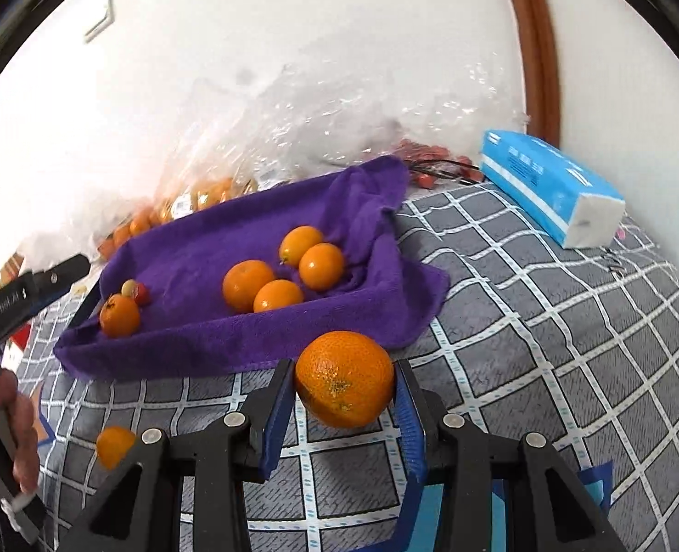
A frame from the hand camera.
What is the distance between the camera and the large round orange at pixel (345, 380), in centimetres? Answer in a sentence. From where the picture was taken, the large round orange at pixel (345, 380) is about 9.8 cm away.
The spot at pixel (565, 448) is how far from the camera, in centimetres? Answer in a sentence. From the lens, the spot at pixel (565, 448) is about 7.7 cm away.
